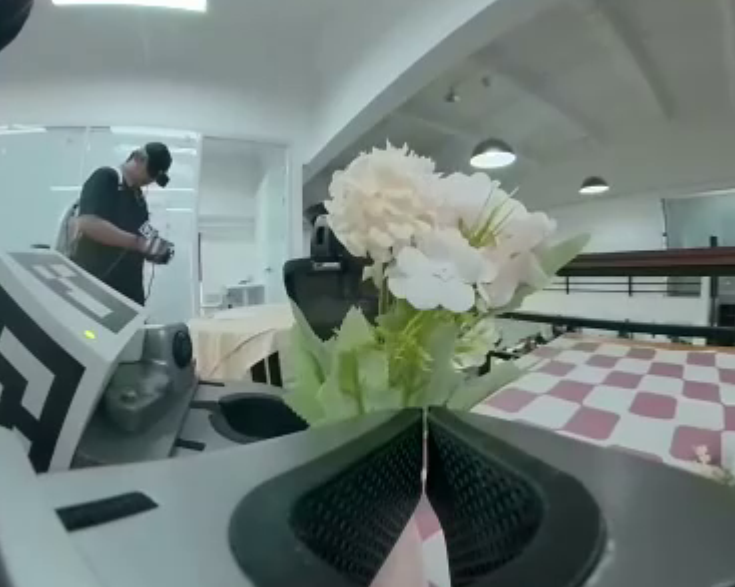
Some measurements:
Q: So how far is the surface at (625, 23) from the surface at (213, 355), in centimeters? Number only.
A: 417.1
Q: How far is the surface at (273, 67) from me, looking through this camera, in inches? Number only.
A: 106.9
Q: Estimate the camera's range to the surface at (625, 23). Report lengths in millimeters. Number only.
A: 1569
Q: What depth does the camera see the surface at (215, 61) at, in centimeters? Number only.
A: 253.1
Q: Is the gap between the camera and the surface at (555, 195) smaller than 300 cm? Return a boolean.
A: false
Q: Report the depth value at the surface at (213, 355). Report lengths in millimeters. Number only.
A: 1246
